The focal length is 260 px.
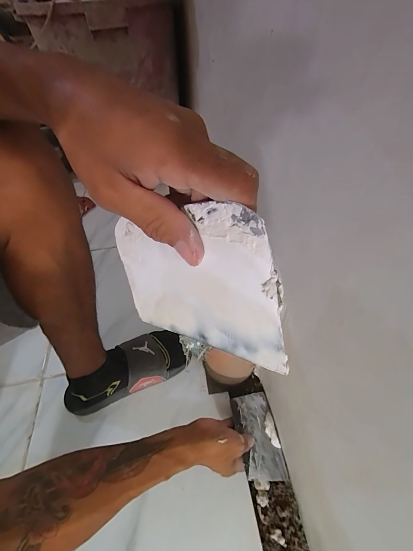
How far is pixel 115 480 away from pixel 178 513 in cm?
21.1

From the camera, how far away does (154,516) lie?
418 millimetres

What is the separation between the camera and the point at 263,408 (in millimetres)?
507

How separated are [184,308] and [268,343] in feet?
0.22

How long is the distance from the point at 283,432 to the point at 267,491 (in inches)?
4.01

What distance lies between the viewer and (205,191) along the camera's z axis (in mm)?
127

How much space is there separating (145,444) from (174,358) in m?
0.22

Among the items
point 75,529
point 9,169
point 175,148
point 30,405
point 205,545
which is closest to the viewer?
point 175,148

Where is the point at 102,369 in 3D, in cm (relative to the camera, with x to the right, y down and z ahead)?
(-19.1, 17.3, 47.9)

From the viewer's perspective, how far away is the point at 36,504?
24.4 centimetres

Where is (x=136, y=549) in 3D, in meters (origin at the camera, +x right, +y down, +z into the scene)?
(-0.106, 0.415, 0.395)

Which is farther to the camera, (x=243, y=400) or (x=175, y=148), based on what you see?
(x=243, y=400)

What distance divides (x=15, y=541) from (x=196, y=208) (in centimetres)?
31.4

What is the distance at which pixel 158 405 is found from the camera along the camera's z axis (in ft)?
1.76

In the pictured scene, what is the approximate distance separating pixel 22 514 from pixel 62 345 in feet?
0.66

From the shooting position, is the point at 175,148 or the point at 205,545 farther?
the point at 205,545

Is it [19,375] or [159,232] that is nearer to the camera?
[159,232]

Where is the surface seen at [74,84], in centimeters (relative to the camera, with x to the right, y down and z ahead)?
(-6.9, -10.0, 13.6)

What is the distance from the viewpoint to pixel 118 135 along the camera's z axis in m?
0.12

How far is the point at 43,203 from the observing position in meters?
0.25

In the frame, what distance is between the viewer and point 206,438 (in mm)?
376

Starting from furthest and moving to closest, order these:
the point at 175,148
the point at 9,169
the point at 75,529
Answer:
the point at 75,529 → the point at 9,169 → the point at 175,148

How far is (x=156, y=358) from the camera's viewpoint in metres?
0.54
